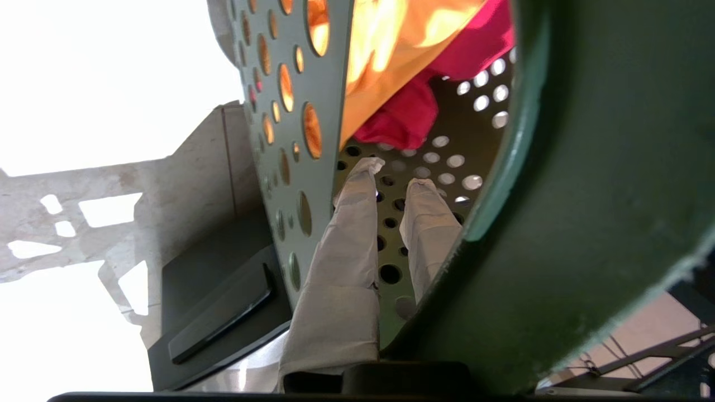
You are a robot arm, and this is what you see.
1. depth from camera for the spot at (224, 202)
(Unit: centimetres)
49.1 cm
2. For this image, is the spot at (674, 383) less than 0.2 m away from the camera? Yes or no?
no
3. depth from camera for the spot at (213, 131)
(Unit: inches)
16.9 in
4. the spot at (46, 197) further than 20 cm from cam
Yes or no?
yes
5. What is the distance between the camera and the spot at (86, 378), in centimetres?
55.5 cm
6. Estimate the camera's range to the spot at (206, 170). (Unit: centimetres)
45.1 cm
